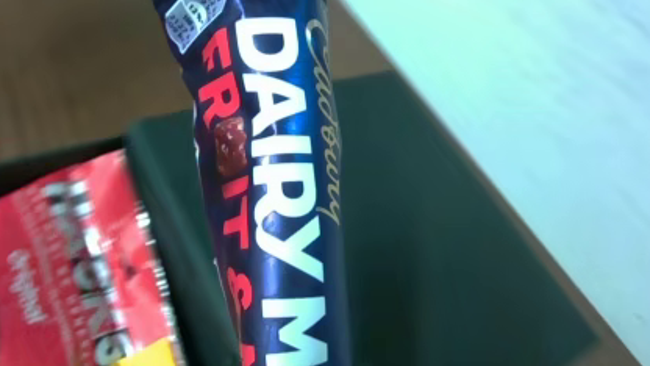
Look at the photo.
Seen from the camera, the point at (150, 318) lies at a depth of 0.22 m.
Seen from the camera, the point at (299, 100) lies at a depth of 0.08 m.
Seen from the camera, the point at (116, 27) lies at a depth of 0.39 m.
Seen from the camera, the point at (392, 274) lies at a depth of 0.25 m.
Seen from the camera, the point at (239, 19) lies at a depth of 0.08 m.
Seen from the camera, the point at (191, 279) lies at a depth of 0.21 m.
